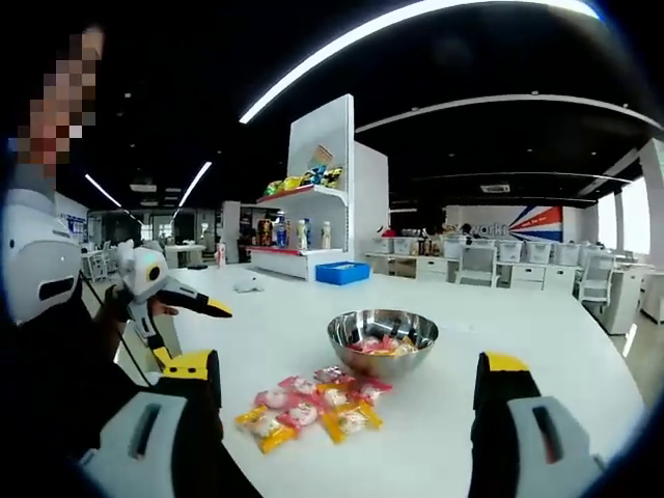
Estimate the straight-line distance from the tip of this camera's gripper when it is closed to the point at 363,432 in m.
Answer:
0.20

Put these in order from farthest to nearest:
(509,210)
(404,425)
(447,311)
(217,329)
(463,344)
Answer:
(509,210), (447,311), (217,329), (463,344), (404,425)

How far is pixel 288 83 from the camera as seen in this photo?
1.72 metres

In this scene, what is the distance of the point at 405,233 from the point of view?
292.2 cm

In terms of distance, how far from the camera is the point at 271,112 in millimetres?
2679

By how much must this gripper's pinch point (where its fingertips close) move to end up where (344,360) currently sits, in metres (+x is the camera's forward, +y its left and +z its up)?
(0.189, 0.006, -0.121)

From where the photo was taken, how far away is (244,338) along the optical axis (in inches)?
18.69

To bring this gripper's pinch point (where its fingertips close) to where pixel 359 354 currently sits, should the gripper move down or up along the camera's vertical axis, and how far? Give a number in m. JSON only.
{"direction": "down", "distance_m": 0.094}

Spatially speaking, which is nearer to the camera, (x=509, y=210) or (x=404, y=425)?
(x=404, y=425)

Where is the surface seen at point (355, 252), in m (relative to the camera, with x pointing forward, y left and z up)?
(3.157, -0.194, -0.040)

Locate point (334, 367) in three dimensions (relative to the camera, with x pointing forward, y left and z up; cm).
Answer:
(34.8, 1.3, -20.9)

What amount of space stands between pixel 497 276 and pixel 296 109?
11.123ft

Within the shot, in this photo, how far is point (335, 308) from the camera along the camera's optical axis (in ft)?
2.44

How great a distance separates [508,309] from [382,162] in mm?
3641

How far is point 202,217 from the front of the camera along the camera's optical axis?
6.42 m

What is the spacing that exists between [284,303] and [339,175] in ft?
3.17

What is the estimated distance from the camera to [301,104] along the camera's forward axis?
8.362ft

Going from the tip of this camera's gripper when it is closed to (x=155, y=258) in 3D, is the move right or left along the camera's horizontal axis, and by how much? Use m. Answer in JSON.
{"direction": "left", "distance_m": 0.276}

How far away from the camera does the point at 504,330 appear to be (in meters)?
0.45

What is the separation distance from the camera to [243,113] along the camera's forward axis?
7.192ft

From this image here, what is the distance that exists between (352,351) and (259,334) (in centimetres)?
32.1

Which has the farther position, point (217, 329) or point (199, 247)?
point (199, 247)

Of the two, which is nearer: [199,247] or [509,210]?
[199,247]

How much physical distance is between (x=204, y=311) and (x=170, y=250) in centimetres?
633.4

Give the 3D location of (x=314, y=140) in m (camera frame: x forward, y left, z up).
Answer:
(1.583, 0.215, 0.872)

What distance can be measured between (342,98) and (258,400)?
1793 mm

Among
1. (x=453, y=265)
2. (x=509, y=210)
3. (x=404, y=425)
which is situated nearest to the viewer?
(x=404, y=425)
